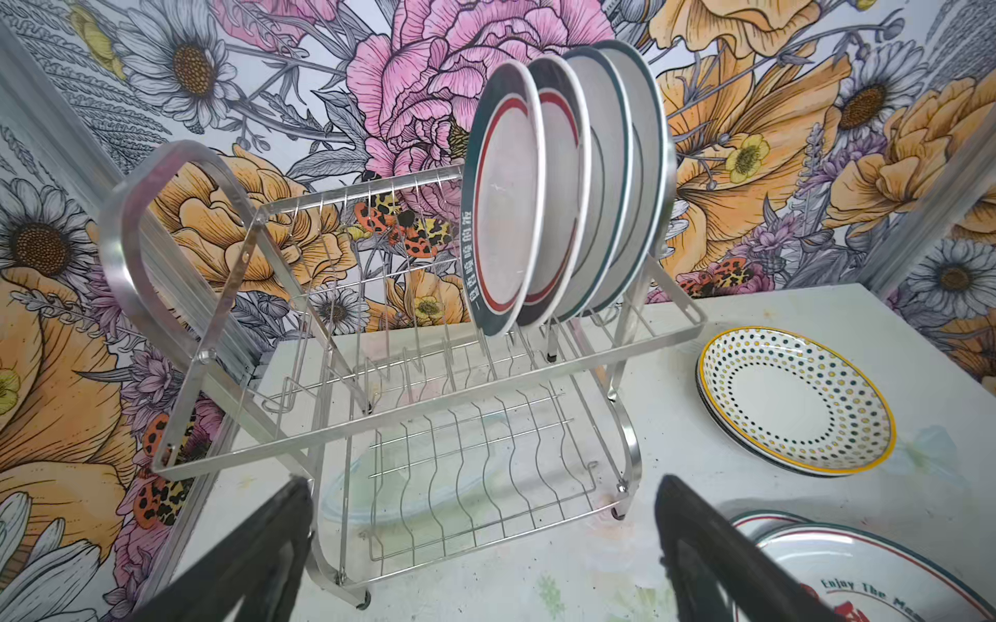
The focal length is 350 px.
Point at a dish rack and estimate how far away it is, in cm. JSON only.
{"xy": [472, 415], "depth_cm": 53.3}
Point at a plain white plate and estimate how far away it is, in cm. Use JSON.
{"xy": [651, 197], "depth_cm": 18.9}
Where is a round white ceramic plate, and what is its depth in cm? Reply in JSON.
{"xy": [493, 180], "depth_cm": 29.5}
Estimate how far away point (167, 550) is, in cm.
46.6
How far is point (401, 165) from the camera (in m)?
0.476
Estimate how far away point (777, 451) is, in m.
0.431
